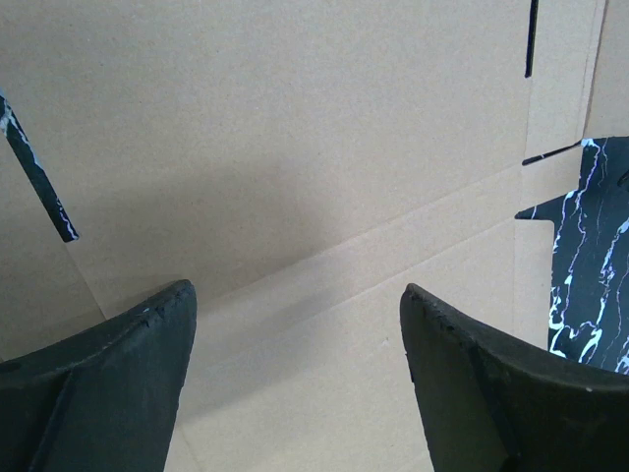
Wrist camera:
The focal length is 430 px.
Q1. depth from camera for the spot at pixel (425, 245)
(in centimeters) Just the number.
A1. 20.1

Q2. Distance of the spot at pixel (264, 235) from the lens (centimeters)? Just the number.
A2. 15.8

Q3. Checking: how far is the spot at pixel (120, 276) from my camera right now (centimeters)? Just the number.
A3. 13.8

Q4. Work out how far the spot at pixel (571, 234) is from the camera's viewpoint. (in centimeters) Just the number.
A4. 26.1

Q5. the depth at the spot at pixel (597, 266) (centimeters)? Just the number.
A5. 29.1

